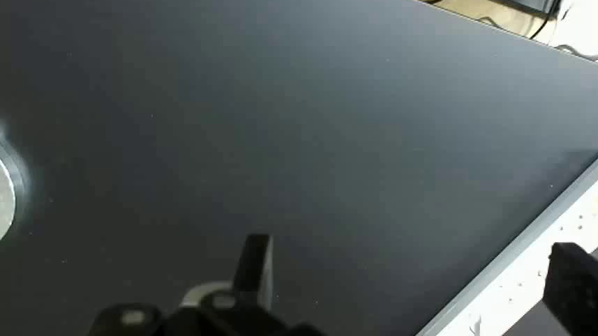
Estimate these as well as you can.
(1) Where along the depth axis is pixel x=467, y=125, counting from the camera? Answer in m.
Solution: 0.531 m
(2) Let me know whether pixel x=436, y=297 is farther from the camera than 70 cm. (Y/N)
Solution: N
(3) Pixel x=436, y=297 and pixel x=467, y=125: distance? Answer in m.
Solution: 0.196 m
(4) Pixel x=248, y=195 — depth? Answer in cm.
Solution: 56.9 cm
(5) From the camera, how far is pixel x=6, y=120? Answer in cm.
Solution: 58.1 cm
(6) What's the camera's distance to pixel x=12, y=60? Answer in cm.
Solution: 56.8 cm
